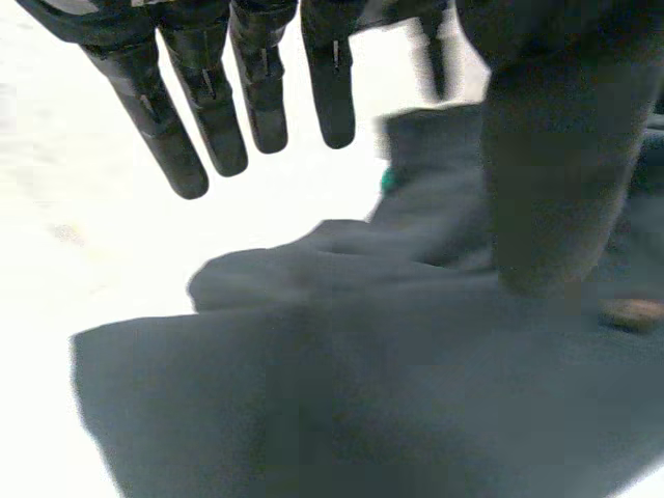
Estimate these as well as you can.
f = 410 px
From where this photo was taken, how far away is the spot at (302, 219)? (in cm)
About 68 cm
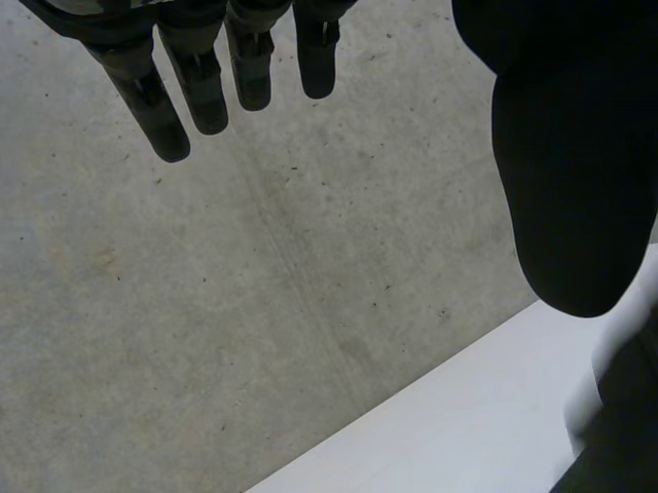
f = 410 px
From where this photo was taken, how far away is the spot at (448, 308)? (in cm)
About 74 cm
